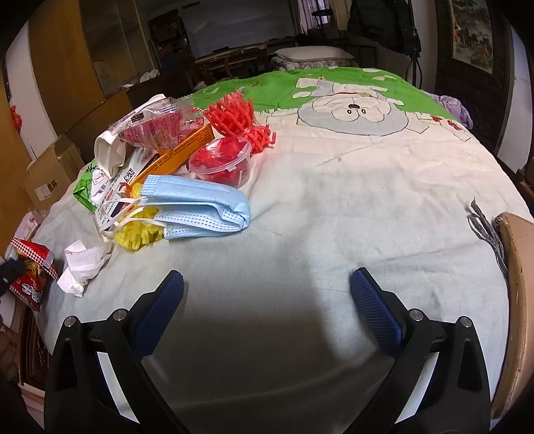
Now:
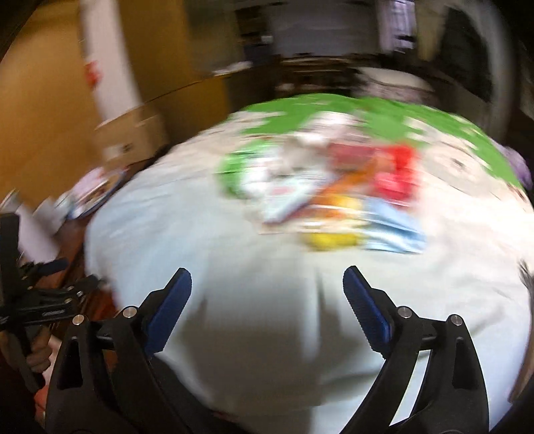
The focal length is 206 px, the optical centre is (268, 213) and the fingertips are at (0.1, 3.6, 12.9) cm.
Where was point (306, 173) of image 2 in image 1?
[125, 170]
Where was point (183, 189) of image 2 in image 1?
[69, 214]
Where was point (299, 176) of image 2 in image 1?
[121, 175]
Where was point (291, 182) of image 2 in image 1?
[114, 184]
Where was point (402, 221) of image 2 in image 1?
[192, 196]
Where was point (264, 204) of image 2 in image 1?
[98, 214]
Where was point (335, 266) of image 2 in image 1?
[138, 267]
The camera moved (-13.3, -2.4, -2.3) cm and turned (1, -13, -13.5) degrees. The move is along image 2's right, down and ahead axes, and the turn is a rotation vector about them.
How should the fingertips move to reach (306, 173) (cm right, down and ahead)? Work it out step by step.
Match in image 1: (125, 170)
Lens distortion: too large to triangulate
Estimated depth ≈ 21.8 cm
Right of the camera ≈ 4.2 cm
Down from the camera ≈ -4.3 cm
Offset = (right, down, depth) - fingertips = (4.2, -4.3, 21.8) - (0.1, 3.6, 12.9) = (4.1, -7.9, 8.9) cm
If I closed now, would that point be between the fingertips? no
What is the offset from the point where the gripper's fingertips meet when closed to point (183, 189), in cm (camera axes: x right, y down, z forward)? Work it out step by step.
Match in image 1: (69, 214)
Lens distortion: too large to triangulate
Estimated depth ≈ 31.8 cm
Right of the camera ≈ -14.0 cm
Down from the camera ≈ -4.0 cm
Offset = (right, down, depth) - fingertips = (-14.0, -4.0, 31.8) - (0.1, 3.6, 12.9) = (-14.1, -7.6, 18.9) cm
If I closed now, would that point be between the fingertips? no
